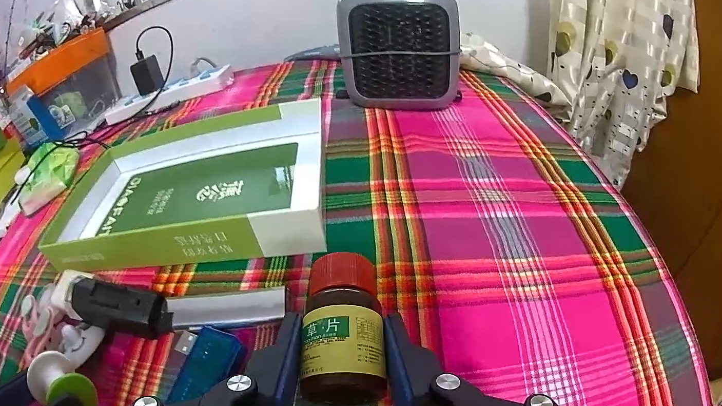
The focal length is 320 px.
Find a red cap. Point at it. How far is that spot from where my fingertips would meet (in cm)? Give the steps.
Where the fingertips would meet: at (341, 330), depth ~ 12.9 cm
Red cap: at (342, 268), depth ~ 12.3 cm
Forward = object depth - fingertip depth = 12.3 - 12.9 = -0.6 cm
Right of the fingertips ~ 0.0 cm
Down from the fingertips ~ -2.7 cm
Total distance = sqrt(forward**2 + right**2 + down**2) = sqrt((-0.6)**2 + 0.0**2 + (-2.7)**2) = 2.8 cm
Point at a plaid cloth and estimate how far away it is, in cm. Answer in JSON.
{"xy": [513, 263], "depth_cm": 16.1}
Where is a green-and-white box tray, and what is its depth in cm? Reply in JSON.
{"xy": [228, 187], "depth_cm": 23.6}
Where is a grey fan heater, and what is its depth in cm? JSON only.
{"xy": [399, 39], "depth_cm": 24.2}
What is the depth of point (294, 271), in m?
0.175
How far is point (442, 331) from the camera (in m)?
0.141
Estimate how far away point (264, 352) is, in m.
0.093
